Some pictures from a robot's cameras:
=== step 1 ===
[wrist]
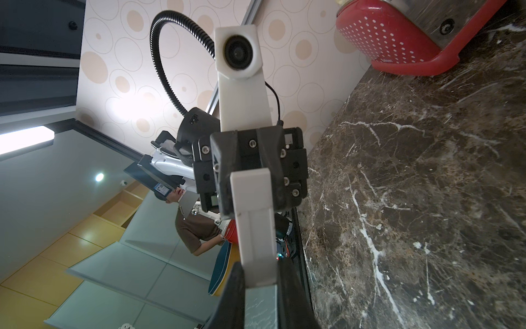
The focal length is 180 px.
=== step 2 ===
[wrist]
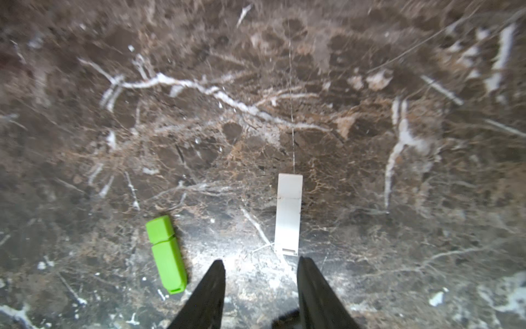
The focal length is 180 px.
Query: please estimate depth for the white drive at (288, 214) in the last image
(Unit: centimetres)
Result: About 13.5 cm from the camera.
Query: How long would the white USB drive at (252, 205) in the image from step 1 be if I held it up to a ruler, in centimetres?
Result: About 5.5 cm, I think.
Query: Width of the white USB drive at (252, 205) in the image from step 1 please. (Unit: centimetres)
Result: Somewhere near 1.8 cm.
